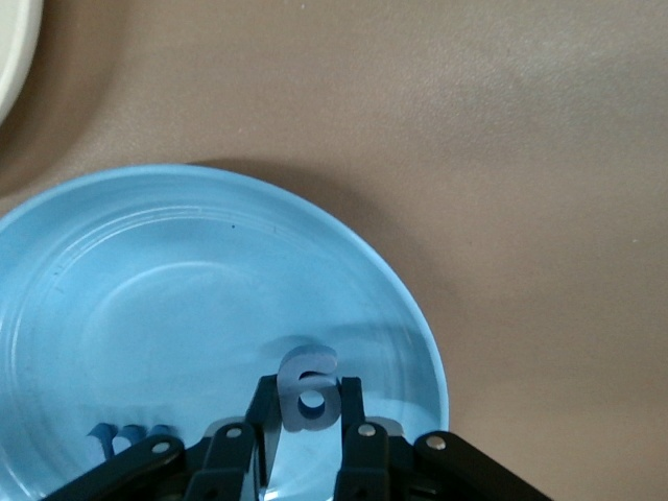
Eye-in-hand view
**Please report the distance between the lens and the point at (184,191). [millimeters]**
144

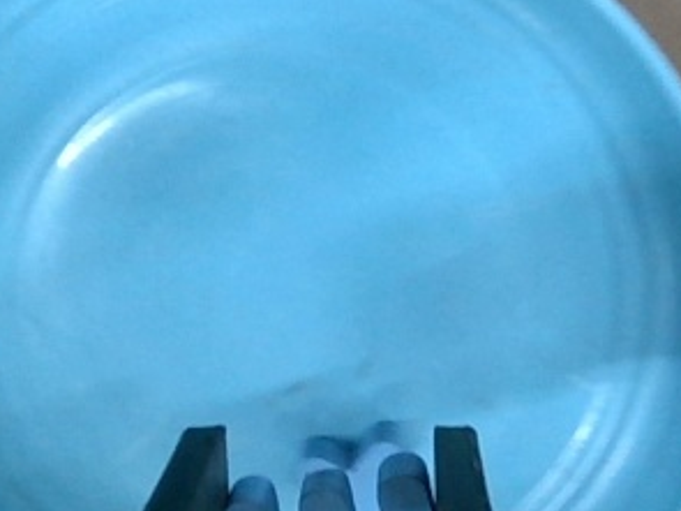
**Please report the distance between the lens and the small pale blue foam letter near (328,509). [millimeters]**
156

